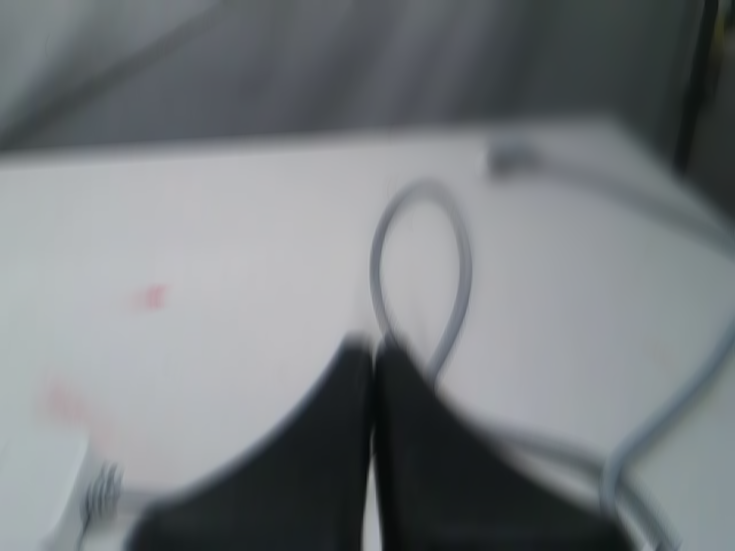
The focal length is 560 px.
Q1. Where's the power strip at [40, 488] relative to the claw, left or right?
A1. Left.

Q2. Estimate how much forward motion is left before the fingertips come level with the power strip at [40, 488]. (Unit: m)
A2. 0.113 m.

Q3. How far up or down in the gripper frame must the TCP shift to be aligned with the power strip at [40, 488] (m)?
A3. Down: 0.122 m.

